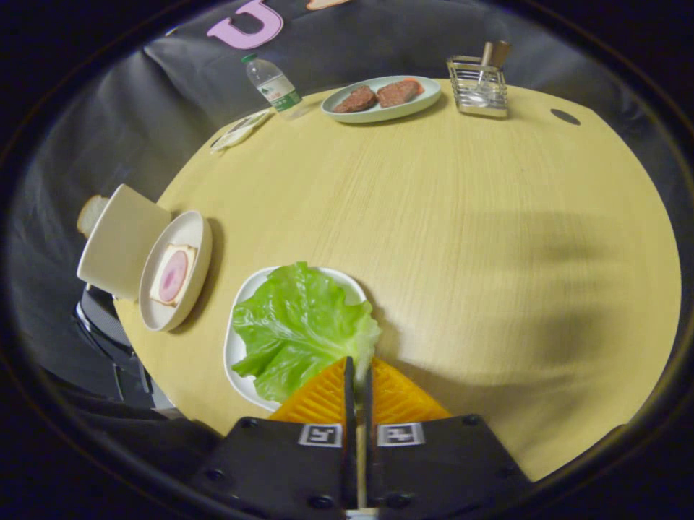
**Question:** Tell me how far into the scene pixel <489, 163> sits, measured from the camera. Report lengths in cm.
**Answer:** 21 cm

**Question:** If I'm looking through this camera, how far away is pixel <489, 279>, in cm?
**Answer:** 16 cm

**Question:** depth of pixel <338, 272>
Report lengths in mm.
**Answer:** 196 mm

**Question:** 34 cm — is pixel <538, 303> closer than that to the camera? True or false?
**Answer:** True

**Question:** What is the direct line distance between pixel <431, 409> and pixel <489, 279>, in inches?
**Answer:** 5 in

